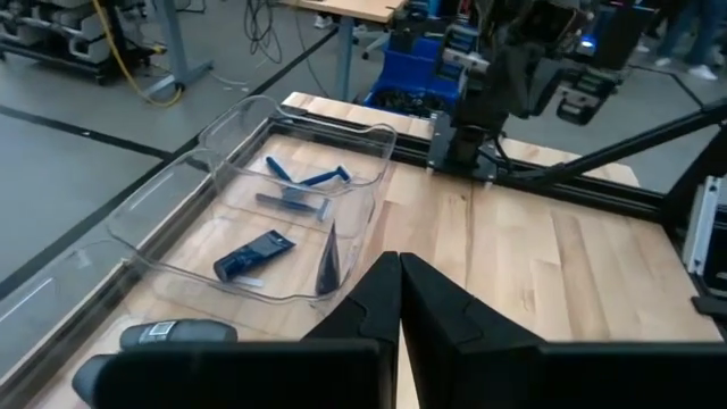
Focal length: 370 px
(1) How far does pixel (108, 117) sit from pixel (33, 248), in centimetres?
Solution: 105.2cm
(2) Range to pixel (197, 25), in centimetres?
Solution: 348.0cm
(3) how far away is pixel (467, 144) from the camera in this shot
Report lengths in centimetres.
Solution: 64.0cm
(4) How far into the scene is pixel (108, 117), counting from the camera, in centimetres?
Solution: 220.0cm
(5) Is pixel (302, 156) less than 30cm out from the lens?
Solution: No
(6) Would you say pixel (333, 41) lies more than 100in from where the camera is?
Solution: Yes
